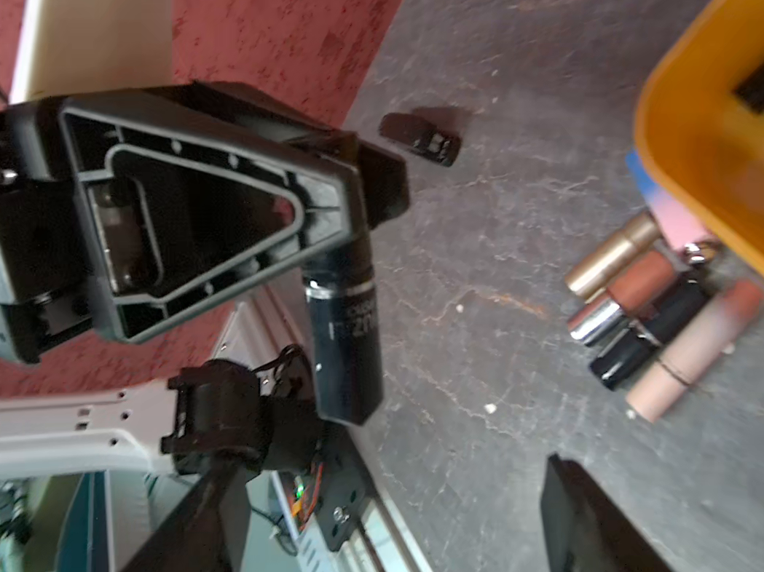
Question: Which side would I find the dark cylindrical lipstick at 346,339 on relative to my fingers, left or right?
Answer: Left.

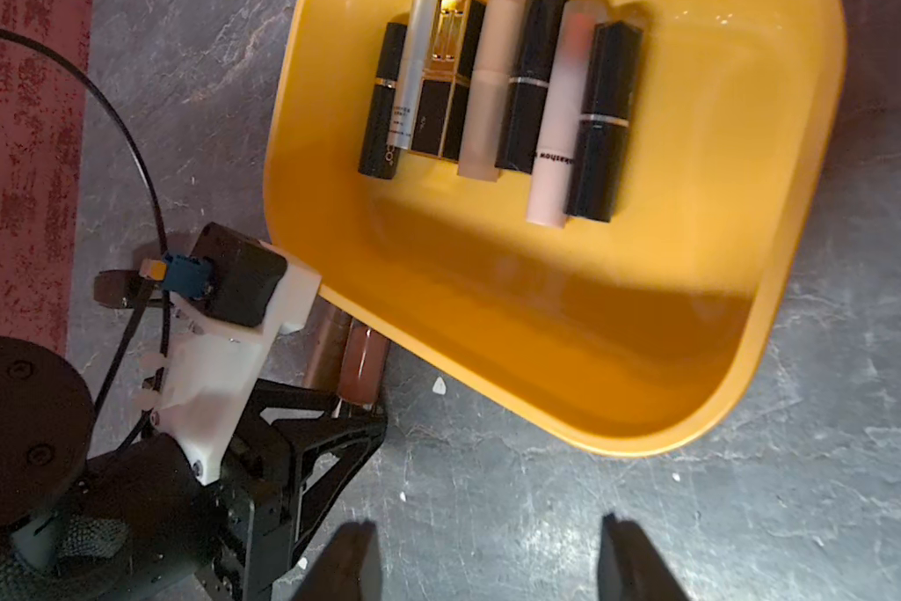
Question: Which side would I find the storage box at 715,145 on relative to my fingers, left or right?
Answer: Right.

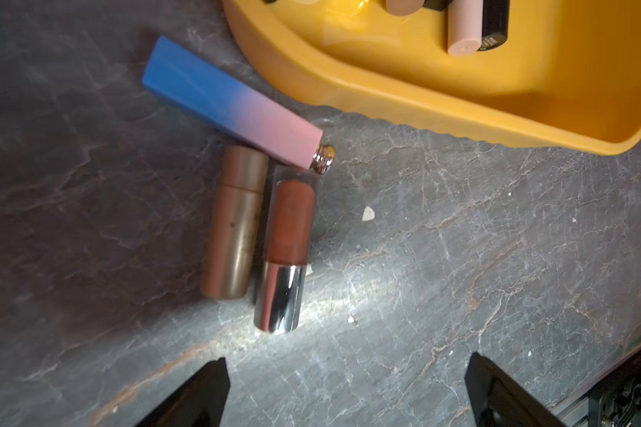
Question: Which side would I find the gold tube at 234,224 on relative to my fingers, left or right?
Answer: Left.

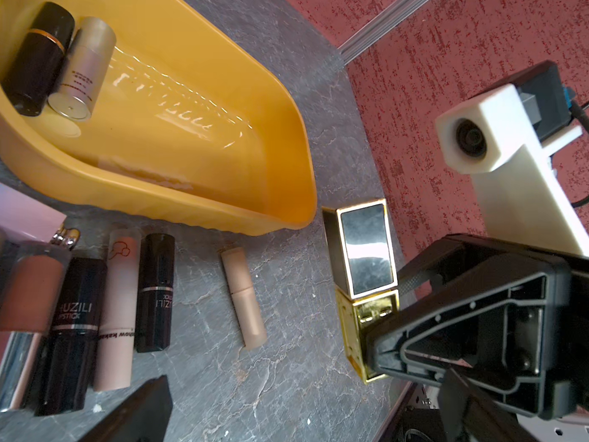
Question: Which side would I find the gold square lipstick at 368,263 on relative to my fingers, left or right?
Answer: Right.

